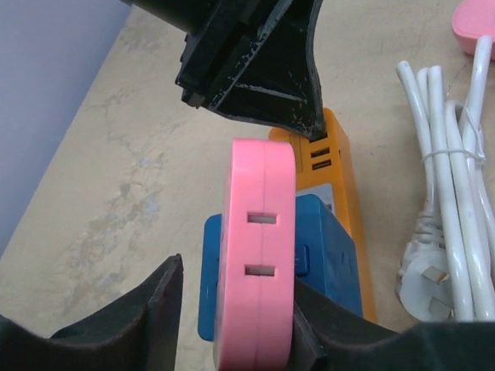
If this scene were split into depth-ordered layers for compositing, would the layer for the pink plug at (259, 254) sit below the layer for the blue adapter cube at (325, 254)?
no

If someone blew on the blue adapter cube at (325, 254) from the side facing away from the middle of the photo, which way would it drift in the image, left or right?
left

